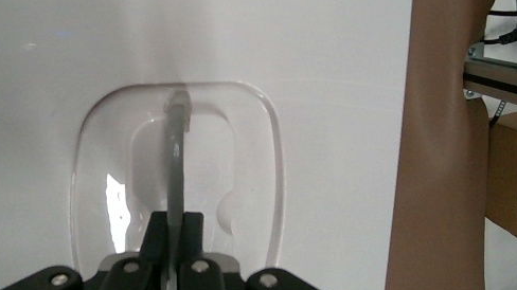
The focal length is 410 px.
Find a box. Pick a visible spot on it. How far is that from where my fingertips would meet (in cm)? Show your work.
Where the fingertips would meet: at (175, 250), depth ~ 16.4 cm
Box: at (512, 162), depth ~ 59.0 cm
Forward = object depth - fingertip depth = 59.0 - 16.4 = 42.6 cm
Right of the fingertips ~ 46.1 cm
Down from the fingertips ~ 3.5 cm
Straight-line distance = sqrt(forward**2 + right**2 + down**2) = sqrt(42.6**2 + 46.1**2 + 3.5**2) = 62.9 cm
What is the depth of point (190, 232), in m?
0.142
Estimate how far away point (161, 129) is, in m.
0.172
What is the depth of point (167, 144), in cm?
16.7
